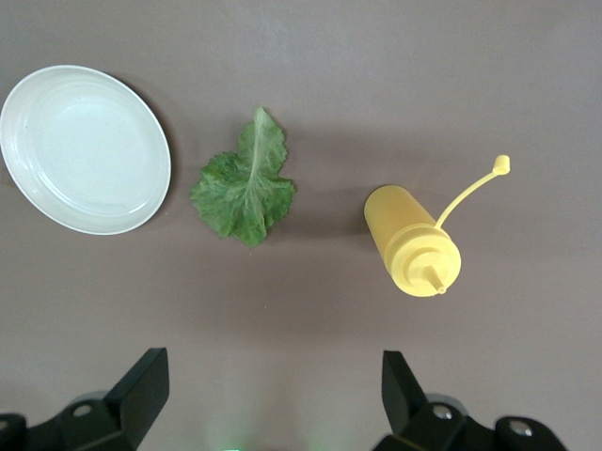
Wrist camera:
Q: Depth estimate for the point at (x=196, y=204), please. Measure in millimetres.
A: 460 millimetres
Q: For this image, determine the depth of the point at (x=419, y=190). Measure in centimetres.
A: 46.0 centimetres
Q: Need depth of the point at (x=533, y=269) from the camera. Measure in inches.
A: 19.6 inches
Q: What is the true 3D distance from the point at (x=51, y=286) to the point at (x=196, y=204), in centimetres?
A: 26.0 centimetres
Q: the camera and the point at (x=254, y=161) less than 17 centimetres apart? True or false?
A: False
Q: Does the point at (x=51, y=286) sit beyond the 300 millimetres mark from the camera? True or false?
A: True
